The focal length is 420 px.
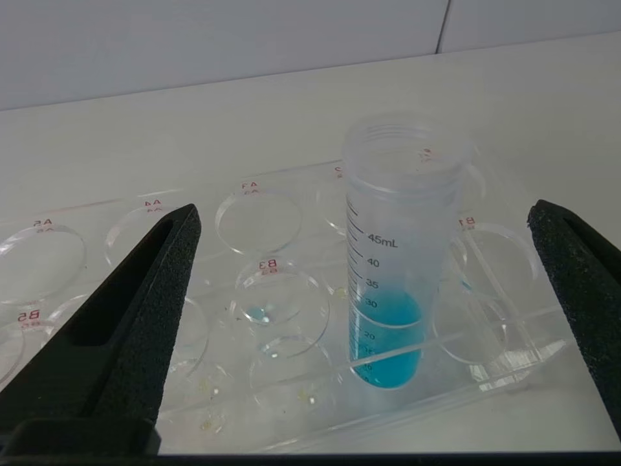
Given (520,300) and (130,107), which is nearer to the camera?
(520,300)

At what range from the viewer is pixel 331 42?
32.0cm

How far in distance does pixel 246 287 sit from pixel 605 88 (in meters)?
0.329

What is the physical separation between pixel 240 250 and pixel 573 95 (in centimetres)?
29.0

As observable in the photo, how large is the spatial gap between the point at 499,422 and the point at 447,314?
0.053 meters

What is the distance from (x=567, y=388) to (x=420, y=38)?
27.7 centimetres

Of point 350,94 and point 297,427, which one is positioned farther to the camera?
point 350,94

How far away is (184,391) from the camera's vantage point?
0.187 meters

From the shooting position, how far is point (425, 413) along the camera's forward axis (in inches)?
7.28

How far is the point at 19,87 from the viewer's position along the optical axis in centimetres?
29.1

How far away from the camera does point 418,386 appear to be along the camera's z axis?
19.1 centimetres

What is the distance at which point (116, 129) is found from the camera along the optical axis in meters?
0.290

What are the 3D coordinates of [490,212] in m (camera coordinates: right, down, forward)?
(0.110, -0.012, 0.248)

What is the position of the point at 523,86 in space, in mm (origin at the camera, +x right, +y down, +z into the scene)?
(172, -118, 324)

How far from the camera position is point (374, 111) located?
303 millimetres

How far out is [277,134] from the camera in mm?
288

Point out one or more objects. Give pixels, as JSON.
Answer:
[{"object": "clear rack", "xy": [287, 362]}]
